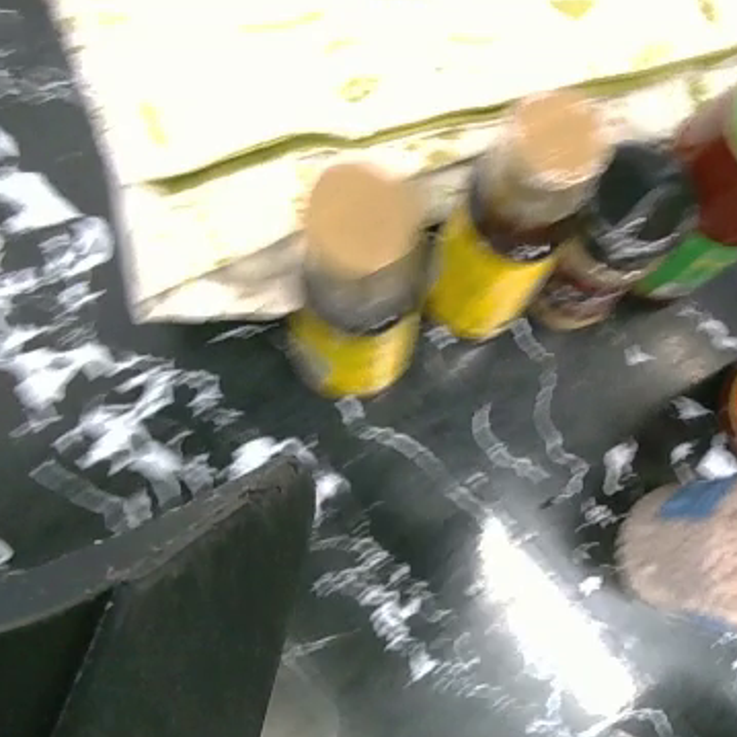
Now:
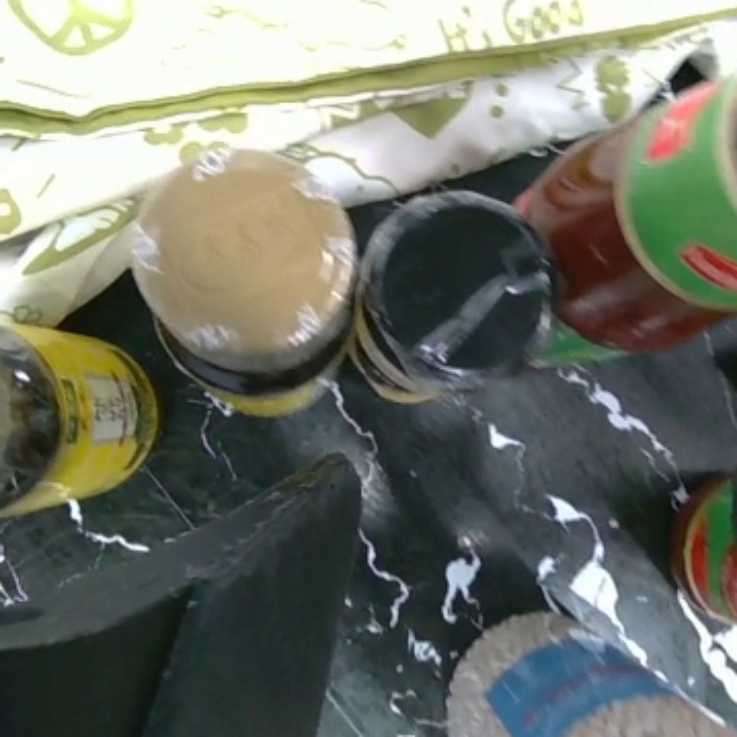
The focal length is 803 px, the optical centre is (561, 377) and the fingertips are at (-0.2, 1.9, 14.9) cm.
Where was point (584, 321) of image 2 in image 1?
[710, 225]
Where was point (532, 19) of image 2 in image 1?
[642, 53]
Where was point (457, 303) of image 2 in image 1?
[636, 202]
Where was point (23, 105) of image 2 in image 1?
[329, 134]
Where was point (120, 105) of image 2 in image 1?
[387, 129]
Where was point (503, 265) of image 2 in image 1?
[661, 180]
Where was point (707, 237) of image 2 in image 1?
out of view
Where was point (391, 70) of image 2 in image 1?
[551, 94]
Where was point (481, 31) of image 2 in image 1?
[608, 64]
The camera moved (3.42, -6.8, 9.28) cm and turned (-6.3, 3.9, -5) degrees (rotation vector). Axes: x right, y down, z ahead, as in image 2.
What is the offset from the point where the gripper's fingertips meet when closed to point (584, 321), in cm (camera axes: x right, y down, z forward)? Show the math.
Same point in image 1: (710, 225)
Lens distortion: small
With the camera's turn undone = (710, 225) rotated by (6.3, -3.9, 5) degrees = (674, 145)
Parallax in y = 145 − 321 = -176 px
Pixels from centre = 145 − 377 = -232 px
Depth = (focal length × move down − pixels from centre × move ahead) / parallax = (803 × (-6.8) − (-232) × 9.28) / (-176) = (-5460.4 − (-2152.96)) / (-176) = -3307.44 / (-176) = 18.8 cm
Right of the camera = (x − centre x) × depth / focal length = (584 − 561) × 18.8 / 803 = 0.5 cm
Down from the camera = (y − centre y) × depth / focal length = (321 − 377) × 18.8 / 803 = -1.3 cm
Offset = (right, down, depth) − fingertips = (0.5, -1.3, 18.8) − (-0.2, 1.9, 14.9) = (0.7, -3.2, 3.9) cm
Between the fingers? no
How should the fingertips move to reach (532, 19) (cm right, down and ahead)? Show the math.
Same point in image 1: (642, 53)
Lens distortion: small
With the camera's turn undone = (642, 53) rotated by (6.3, -3.9, 5) degrees = (623, -46)
Parallax in x = 623 − 532 = 91 px
Pixels from centre = 623 − 561 = 62 px
Depth = (focal length × move right − pixels from centre × move ahead) / parallax = (803 × 3.42 − 62 × 9.28) / 91 = (2746.26 − 575.36) / 91 = 2170.9 / 91 = 23.9 cm
Right of the camera = (x − centre x) × depth / focal length = (532 − 561) × 23.9 / 803 = -0.9 cm
Down from the camera = (y − centre y) × depth / focal length = (19 − 377) × 23.9 / 803 = -10.7 cm
Offset = (right, down, depth) − fingertips = (-0.9, -10.7, 23.9) − (-0.2, 1.9, 14.9) = (-0.7, -12.6, 9.0) cm
Between the fingers? no
